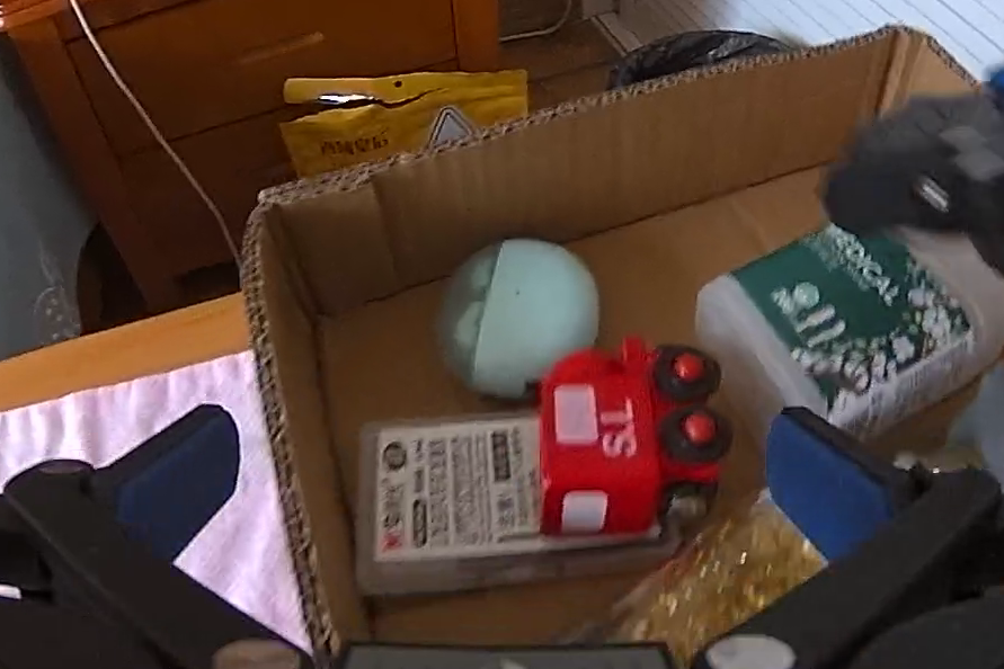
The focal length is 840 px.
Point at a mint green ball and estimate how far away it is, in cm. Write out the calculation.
Pixel: (517, 306)
Opposite edges: (449, 369), (580, 260)
Apparent size = sqrt((580 - 449)**2 + (369 - 260)**2) = 170 px
Physical size ~ 5.5 cm
Distance = focal length * physical size / apparent size = 840 * 5.5 / 170 = 27.2 cm
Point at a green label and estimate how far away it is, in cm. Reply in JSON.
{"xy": [852, 328], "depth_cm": 22.0}
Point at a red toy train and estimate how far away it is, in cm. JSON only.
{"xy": [624, 440], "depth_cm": 20.1}
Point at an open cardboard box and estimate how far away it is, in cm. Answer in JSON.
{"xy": [311, 228], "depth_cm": 25.9}
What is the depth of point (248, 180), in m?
0.861
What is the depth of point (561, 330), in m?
0.255
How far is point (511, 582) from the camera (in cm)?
21.4
